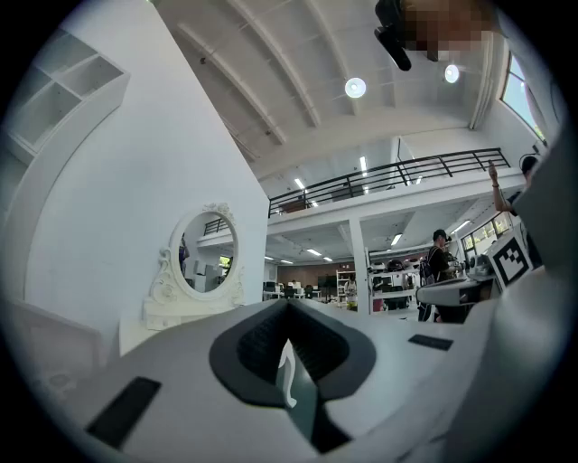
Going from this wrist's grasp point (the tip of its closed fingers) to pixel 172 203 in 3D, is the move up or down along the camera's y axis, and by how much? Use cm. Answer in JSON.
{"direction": "up", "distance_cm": 20.7}

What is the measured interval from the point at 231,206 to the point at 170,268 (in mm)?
670

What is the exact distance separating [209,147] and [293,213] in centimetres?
278.7

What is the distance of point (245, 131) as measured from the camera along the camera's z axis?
14.186ft

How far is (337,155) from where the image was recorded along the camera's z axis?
4.545 metres

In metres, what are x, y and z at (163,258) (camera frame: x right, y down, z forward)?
(-0.669, 0.158, 0.577)

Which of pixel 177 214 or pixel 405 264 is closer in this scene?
pixel 177 214

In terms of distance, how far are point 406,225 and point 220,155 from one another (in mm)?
4552

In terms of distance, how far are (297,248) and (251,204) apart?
14.237ft

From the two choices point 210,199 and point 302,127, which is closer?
point 210,199

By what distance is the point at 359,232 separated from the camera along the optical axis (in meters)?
2.567

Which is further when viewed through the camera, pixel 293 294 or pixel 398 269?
pixel 293 294

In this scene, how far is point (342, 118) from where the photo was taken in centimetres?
395.2

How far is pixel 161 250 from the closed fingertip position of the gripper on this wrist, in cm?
83.9

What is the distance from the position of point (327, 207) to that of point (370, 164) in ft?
11.784

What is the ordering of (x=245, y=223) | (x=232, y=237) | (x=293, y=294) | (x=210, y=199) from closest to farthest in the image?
1. (x=210, y=199)
2. (x=232, y=237)
3. (x=245, y=223)
4. (x=293, y=294)

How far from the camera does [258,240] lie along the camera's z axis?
53.71 inches

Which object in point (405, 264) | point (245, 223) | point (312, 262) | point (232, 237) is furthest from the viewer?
point (312, 262)

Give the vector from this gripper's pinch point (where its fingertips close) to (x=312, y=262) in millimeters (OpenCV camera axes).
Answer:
(1368, 1806, 7194)

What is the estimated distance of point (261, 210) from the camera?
1503 millimetres

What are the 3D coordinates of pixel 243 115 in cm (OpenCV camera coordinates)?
(-152.7, -390.7, 375.4)

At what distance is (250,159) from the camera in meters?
5.342

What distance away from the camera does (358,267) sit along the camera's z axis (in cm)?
238.9

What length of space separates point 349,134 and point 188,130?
4739 mm

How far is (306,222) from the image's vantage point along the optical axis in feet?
11.135

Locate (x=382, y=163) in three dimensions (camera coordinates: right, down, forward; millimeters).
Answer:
(3847, -2679, 4580)

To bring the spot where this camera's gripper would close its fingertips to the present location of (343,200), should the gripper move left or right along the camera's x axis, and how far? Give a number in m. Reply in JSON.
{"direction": "right", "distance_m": 1.255}
